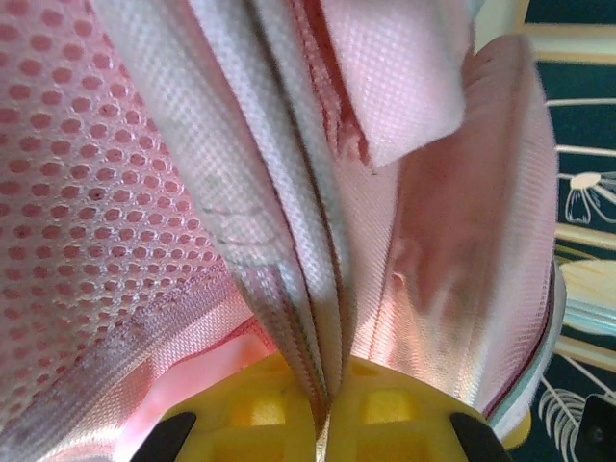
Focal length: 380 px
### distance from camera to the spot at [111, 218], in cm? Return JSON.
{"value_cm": 8.6}

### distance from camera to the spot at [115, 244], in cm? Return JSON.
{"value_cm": 8.8}

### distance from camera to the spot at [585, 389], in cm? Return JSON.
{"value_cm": 78.0}

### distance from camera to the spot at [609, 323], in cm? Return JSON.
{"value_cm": 81.2}

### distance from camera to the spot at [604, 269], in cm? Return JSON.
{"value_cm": 71.3}

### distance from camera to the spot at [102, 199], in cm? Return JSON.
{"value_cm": 8.4}

